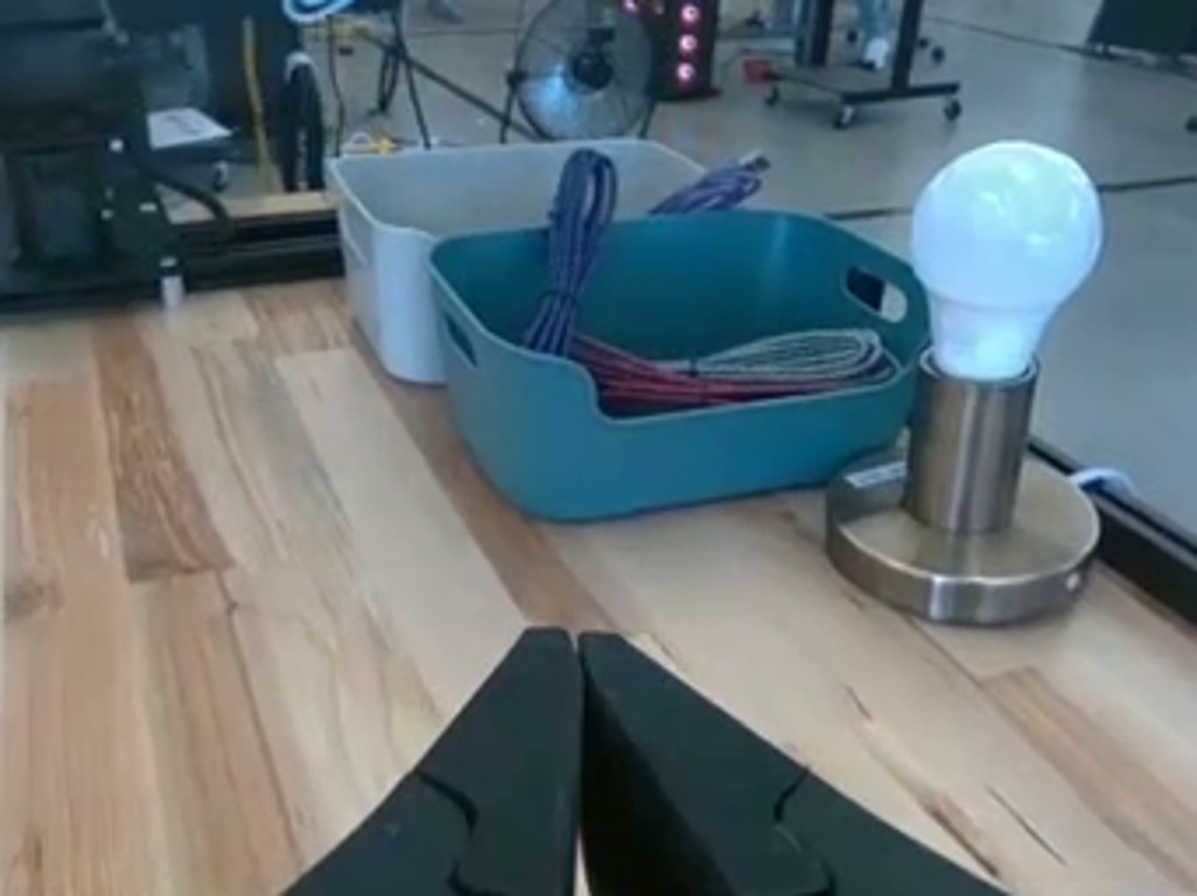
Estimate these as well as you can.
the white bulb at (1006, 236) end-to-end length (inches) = 3.0
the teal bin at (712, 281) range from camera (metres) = 0.556
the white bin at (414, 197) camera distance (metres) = 0.639
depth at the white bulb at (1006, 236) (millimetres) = 354
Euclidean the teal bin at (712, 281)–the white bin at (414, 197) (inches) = 7.1
